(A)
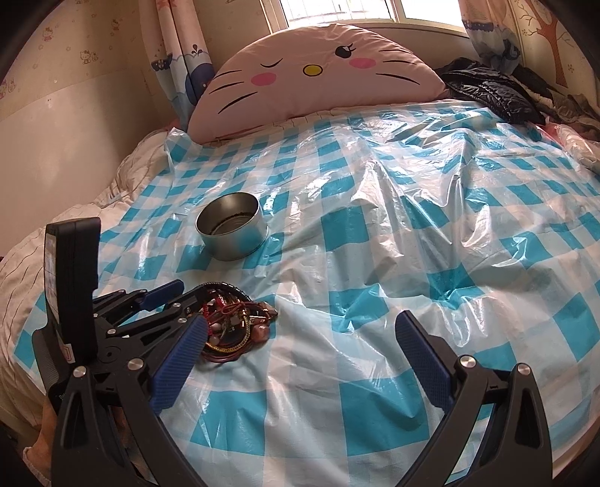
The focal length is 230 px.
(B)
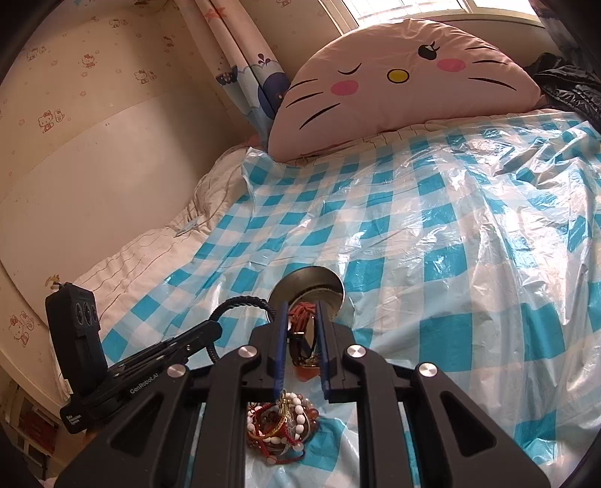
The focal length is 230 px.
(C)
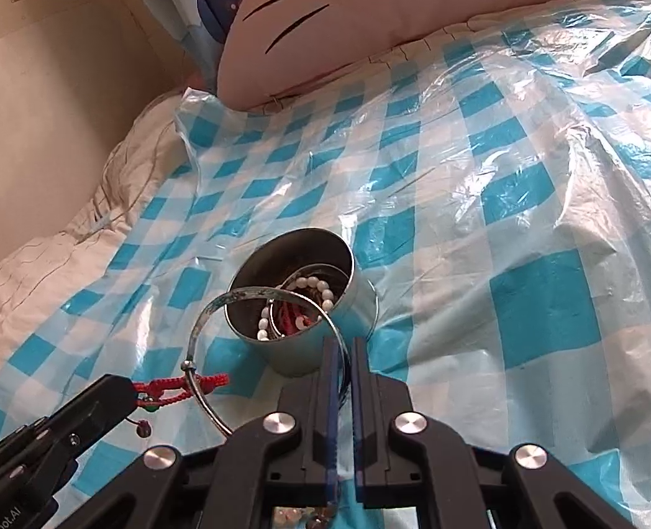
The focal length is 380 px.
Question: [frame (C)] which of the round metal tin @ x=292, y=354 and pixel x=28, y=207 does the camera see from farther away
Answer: pixel x=28, y=207

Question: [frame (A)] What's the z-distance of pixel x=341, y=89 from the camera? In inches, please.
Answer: 27.6 inches

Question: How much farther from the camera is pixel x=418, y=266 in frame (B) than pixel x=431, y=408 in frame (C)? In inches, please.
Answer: 3.1 inches

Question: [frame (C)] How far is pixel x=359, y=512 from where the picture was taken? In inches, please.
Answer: 6.2 inches

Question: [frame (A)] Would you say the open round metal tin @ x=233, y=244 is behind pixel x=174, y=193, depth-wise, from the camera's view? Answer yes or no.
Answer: no

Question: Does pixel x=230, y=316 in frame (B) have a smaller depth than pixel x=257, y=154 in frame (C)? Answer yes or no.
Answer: yes

